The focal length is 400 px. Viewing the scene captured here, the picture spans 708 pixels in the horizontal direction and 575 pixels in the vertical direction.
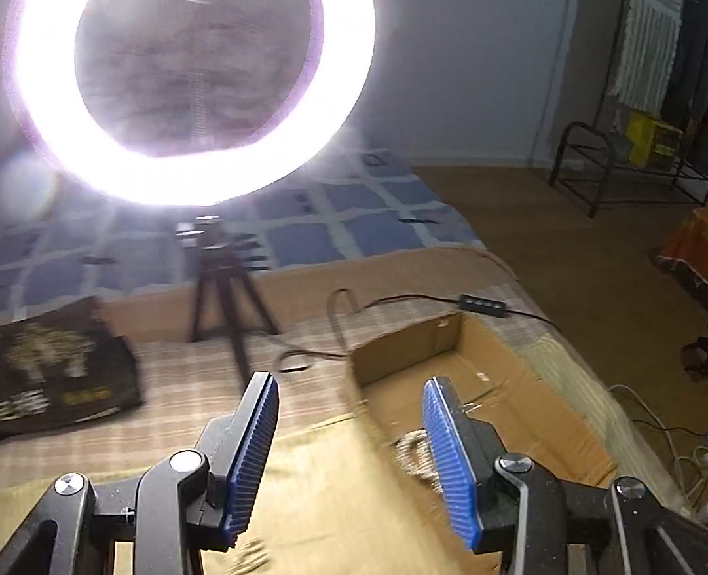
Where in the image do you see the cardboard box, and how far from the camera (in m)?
(405, 341), 0.436 m

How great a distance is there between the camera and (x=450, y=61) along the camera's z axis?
1.565 meters

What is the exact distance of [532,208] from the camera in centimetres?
162.1

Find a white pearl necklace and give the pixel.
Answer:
[412,452]

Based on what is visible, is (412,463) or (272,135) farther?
(412,463)

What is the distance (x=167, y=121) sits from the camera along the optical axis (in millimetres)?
257

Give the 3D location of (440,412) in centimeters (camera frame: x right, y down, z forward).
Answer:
(2.2, 3.3, 10.0)

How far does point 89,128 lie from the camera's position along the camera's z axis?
0.749ft

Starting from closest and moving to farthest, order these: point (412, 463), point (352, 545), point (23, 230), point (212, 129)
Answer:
point (212, 129) < point (352, 545) < point (412, 463) < point (23, 230)

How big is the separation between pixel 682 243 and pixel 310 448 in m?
1.666

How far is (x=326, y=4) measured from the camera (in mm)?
233

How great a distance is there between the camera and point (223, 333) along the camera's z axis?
48.5 cm

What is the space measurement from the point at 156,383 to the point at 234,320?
0.447 ft

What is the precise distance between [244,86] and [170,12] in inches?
3.19

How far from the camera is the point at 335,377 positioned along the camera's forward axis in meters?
0.449

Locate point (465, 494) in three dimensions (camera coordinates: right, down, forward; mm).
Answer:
(23, 42, 73)

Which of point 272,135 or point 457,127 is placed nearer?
point 272,135

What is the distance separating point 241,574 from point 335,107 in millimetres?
390

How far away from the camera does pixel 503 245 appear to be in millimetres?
1363
